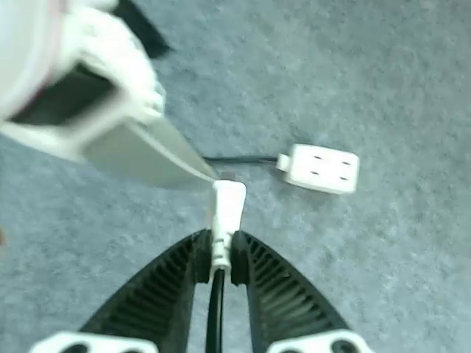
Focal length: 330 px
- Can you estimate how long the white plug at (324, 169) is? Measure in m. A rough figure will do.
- 0.06 meters
